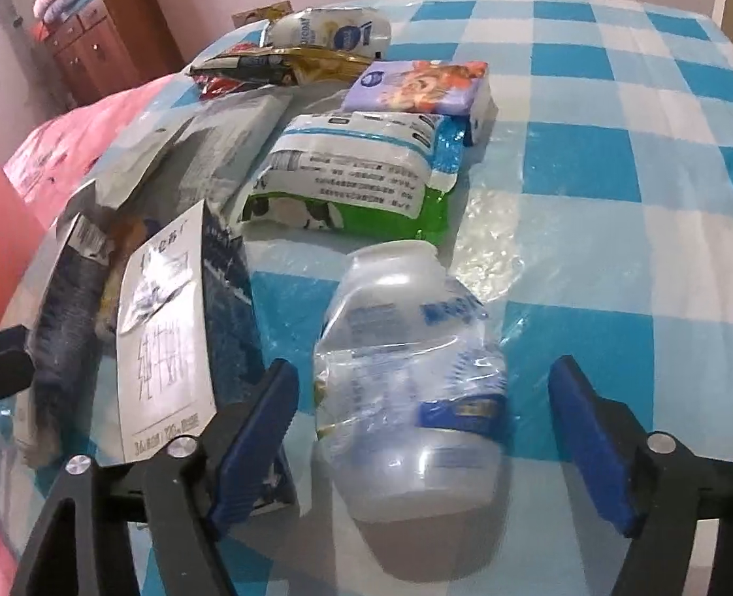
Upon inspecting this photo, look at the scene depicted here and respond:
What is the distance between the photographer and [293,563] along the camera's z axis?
0.12 metres

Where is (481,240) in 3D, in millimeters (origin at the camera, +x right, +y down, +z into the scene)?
(51, -25, 172)

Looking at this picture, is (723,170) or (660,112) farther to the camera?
(660,112)

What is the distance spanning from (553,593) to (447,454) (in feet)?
0.23

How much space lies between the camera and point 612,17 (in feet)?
0.84

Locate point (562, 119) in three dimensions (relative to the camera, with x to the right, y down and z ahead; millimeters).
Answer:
(113, -105, 199)

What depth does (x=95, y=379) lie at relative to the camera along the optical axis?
19.9 cm

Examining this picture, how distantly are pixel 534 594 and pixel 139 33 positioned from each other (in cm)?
232.5

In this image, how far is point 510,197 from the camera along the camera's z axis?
0.18 metres

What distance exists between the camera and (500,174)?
0.19 m

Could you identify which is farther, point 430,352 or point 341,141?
point 341,141

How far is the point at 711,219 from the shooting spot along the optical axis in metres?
0.14

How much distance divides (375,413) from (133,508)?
0.222ft

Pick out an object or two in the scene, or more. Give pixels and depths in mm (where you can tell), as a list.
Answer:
- green-and-white bag (353, 178): 180 mm
- crushed clear plastic bottle (411, 389)
- purple tissue pack (419, 88): 205 mm

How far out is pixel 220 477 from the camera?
2.84 inches

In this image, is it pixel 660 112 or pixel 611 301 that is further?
pixel 660 112

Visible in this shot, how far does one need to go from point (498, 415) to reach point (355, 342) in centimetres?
4.6

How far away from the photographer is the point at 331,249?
0.634 ft
